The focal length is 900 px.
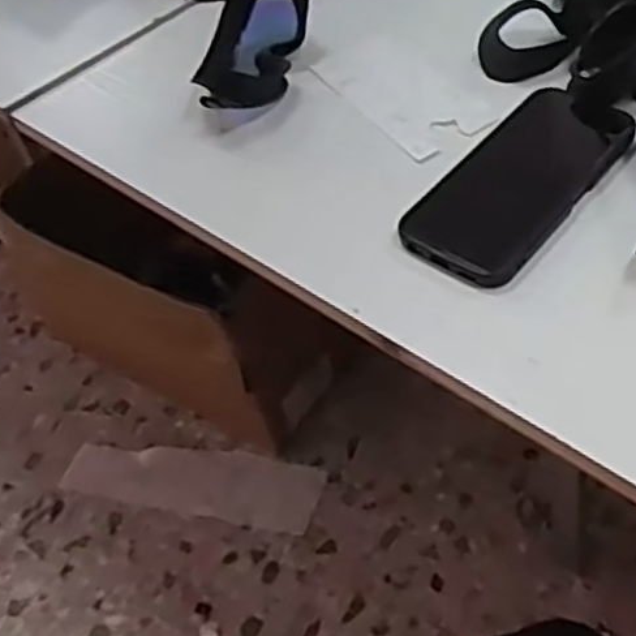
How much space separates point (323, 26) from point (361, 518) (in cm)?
77.3

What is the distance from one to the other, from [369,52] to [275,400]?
0.714 meters

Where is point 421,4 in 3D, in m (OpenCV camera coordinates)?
(0.081, -0.251, 0.691)

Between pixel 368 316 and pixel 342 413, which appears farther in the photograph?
pixel 342 413

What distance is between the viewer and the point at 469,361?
1.556 ft

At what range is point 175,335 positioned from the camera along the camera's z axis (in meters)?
1.301

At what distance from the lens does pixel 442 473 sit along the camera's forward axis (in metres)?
1.282

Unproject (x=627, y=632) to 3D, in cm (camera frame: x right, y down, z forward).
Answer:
(37.0, 36.9, 109.6)

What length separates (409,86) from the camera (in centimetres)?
62.5

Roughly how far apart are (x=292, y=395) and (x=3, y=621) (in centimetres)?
43.5

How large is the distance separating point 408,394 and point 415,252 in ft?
2.741

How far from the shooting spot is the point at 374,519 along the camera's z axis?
50.02 inches

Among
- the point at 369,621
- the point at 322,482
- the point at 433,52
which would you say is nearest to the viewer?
the point at 433,52

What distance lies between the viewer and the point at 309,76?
0.654 m

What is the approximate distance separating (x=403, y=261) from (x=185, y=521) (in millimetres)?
895

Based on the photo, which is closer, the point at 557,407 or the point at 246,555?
the point at 557,407

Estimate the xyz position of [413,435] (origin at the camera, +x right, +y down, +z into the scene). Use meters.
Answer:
(0.140, 0.163, 1.317)

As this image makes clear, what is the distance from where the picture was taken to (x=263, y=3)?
685 millimetres

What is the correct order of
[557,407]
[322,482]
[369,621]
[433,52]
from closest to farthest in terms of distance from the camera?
[557,407] → [433,52] → [369,621] → [322,482]

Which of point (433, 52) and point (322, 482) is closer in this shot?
point (433, 52)

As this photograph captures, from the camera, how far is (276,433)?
4.418ft

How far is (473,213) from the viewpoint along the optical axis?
528 mm

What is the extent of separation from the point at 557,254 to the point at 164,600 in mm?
912
